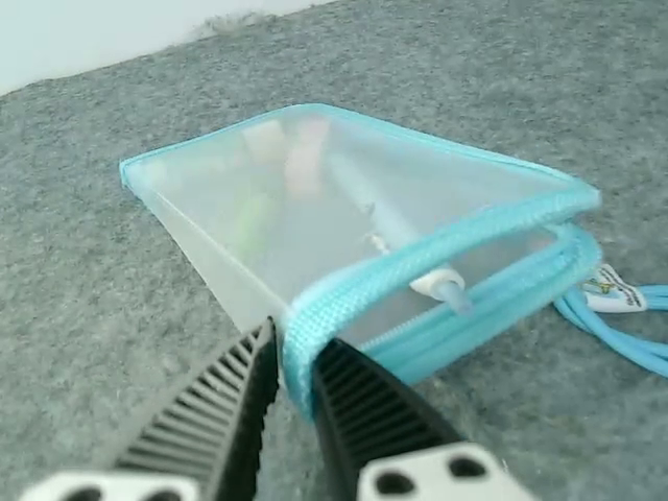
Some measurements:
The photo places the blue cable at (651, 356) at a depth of 182 millimetres.
